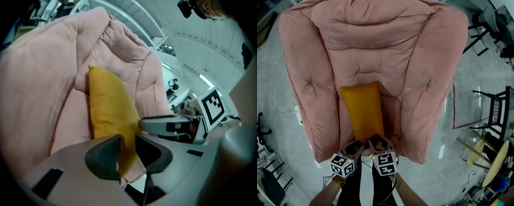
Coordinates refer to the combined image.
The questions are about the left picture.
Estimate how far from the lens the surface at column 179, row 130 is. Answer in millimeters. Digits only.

88

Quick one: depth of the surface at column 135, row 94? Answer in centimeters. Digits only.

41.9

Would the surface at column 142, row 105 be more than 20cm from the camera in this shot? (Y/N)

Y

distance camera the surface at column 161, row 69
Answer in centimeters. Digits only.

40.8

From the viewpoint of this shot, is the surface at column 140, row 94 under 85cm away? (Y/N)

Y

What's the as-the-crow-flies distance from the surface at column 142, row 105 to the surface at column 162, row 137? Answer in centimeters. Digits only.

24.3

